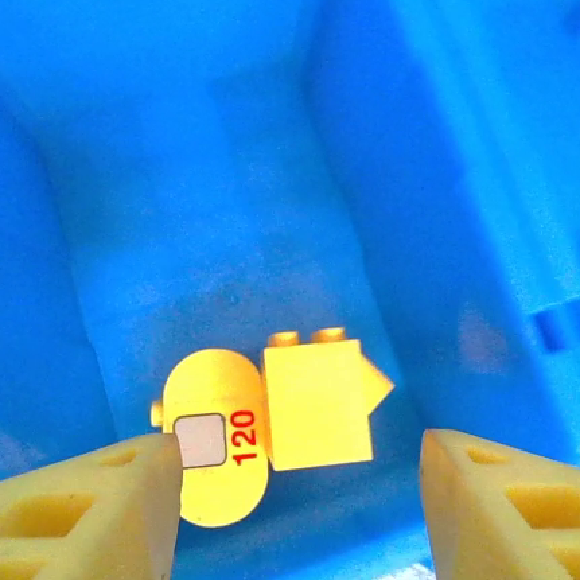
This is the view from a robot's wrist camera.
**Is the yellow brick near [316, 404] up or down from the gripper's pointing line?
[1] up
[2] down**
2

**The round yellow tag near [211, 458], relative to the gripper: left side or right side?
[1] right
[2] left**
2

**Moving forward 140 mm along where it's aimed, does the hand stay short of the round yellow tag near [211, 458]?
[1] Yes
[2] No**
2

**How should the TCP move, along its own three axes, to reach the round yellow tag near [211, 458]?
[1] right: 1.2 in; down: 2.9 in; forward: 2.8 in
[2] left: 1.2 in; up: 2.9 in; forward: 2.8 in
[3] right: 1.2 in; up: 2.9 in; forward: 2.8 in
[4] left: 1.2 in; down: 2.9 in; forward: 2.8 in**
4

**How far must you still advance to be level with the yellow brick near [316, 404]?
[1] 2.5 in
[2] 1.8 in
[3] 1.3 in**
1

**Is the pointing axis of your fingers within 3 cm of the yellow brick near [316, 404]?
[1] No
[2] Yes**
1

